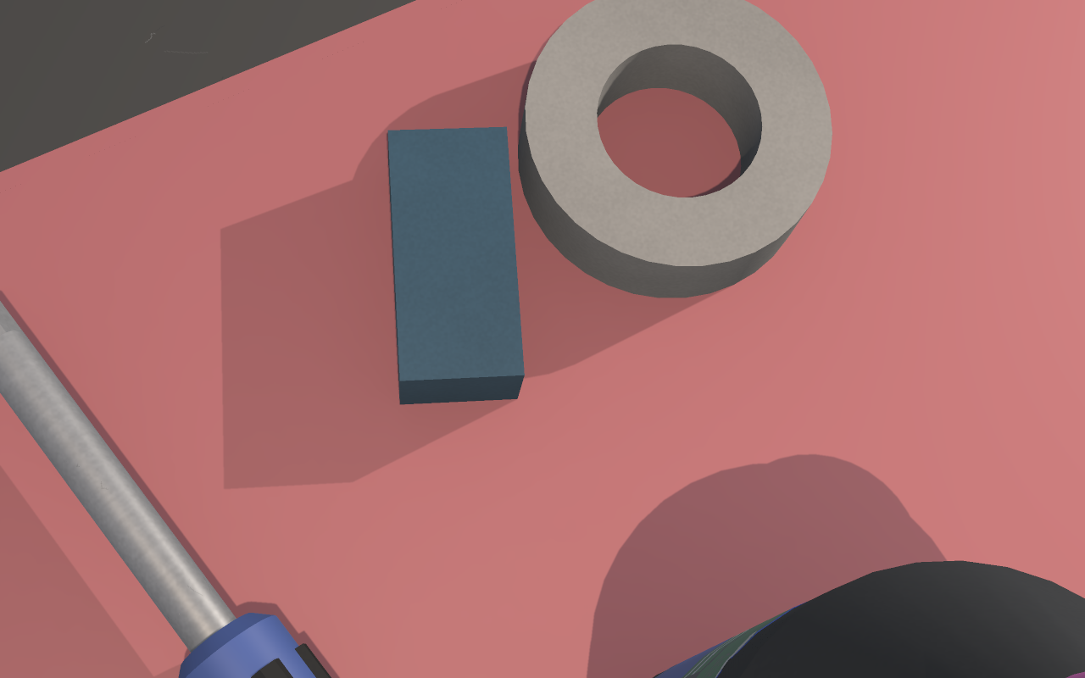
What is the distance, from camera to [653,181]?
1.013 ft

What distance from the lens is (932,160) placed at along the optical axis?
316mm

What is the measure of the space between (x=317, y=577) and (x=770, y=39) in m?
0.135

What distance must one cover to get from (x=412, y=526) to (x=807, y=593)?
75mm

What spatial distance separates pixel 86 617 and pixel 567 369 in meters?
0.100

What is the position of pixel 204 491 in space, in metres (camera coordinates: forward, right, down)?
(0.283, -0.062, 0.028)

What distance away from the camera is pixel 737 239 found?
0.286 meters

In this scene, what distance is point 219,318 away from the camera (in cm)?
29.2

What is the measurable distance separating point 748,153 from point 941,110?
1.81 inches

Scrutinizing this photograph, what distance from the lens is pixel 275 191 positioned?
30.1 centimetres

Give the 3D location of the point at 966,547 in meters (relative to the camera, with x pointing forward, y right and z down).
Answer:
(0.293, 0.081, 0.040)

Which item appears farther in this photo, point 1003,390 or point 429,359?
point 1003,390

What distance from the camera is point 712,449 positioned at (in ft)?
0.964

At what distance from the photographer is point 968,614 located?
0.153 m

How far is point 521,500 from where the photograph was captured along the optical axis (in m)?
0.288

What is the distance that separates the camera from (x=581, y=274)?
0.302 m

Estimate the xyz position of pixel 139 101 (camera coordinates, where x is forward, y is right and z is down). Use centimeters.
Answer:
(62.1, -16.4, -9.7)

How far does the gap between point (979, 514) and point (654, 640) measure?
0.224 feet

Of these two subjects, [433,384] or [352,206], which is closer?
[433,384]

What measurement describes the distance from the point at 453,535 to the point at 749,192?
85 mm

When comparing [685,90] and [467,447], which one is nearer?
[467,447]
